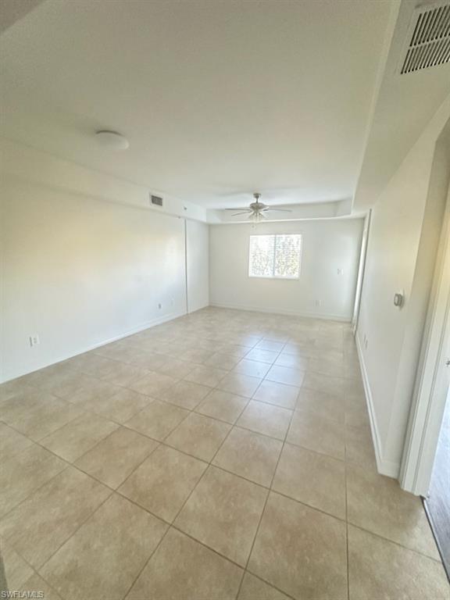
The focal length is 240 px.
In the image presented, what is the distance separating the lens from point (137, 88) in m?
1.61

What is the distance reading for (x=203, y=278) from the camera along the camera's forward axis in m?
6.55

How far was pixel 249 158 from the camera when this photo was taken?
274 cm

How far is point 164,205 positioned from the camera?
452 centimetres

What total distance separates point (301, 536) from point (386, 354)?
1.38 m

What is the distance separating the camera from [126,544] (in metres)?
1.26

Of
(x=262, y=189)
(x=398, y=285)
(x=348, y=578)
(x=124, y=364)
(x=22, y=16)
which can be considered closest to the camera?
(x=22, y=16)

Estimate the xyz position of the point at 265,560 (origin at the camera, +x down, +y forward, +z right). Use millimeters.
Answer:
(1313, 1194, 203)

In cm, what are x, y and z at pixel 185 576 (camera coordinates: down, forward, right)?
(132, 113, -19)

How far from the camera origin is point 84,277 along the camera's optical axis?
3.54m

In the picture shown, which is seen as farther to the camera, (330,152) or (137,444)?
(330,152)

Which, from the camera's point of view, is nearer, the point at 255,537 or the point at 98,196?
the point at 255,537

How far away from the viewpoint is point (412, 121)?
1.46 meters

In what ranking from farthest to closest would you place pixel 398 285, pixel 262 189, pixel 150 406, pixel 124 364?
pixel 262 189, pixel 124 364, pixel 150 406, pixel 398 285

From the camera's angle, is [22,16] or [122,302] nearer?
[22,16]

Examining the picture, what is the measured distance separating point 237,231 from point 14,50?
17.0 feet

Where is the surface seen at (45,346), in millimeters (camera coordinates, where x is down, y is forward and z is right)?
(616, 3139, -2375)

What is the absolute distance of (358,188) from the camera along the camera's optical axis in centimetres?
296

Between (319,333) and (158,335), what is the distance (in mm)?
3068

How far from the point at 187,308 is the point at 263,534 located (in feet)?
16.2

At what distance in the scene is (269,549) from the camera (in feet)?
4.07

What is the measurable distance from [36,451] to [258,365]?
2435mm

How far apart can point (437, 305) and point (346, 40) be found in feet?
4.87
